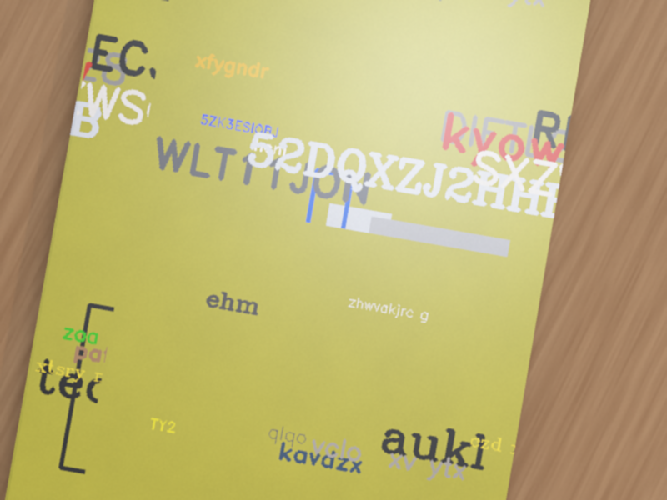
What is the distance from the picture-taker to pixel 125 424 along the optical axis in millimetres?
464

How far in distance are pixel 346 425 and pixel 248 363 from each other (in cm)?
3.9

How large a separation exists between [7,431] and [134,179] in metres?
0.10

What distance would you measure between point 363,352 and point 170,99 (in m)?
0.11

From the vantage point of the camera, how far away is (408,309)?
465 mm

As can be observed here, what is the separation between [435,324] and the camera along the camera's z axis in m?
0.47

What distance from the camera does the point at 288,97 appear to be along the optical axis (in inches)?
18.40

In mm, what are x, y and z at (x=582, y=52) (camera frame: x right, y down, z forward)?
(87, -69, 488)

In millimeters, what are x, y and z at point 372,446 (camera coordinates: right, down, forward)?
(13, 65, 464)

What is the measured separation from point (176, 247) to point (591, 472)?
0.16m

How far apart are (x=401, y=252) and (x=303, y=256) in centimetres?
3.3

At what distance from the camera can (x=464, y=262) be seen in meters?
0.47

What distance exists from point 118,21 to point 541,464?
21.0 cm

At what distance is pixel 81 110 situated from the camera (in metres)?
0.47

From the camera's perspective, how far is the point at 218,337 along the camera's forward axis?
0.47 meters

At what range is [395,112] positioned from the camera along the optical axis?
1.533 feet

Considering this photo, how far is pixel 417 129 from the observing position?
467 mm

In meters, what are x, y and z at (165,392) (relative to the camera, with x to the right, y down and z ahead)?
(-0.056, 0.048, 0.465)
